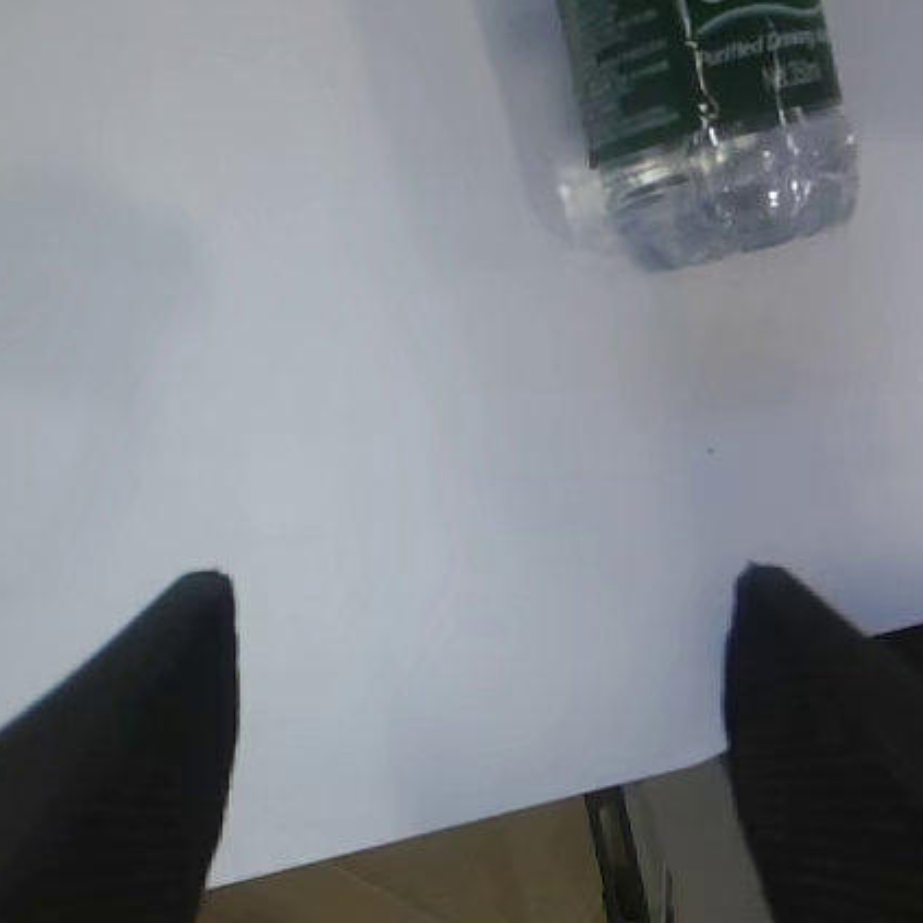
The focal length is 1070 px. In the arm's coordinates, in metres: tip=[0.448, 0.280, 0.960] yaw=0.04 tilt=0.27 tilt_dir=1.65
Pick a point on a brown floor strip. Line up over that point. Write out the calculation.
Brown floor strip: at (420, 869)
Spot straight below the gripper: (480, 410)
Offset right in the picture ≈ -0.017 m
Offset up in the picture ≈ -0.140 m
Picture right, in the arm's axes = (cos(yaw), sin(yaw)) = (cos(0.04), sin(0.04)) = (0.999, 0.040)
Picture up, in the arm's axes = (-sin(yaw), cos(yaw)) = (-0.040, 0.999)
Move = offset right × picture right + offset up × picture up = -0.017 × (0.999, 0.040) + (-0.140) × (-0.040, 0.999) = (-0.011, -0.141) m
Goal = tip + move = (0.448, 0.280) + (-0.011, -0.141) = (0.437, 0.139) m
Distance to move = √((-0.011)² + (-0.141)²) = 0.141 m
Already lined up (within 0.02 m)? 0.141 ≥ 0.02, so no
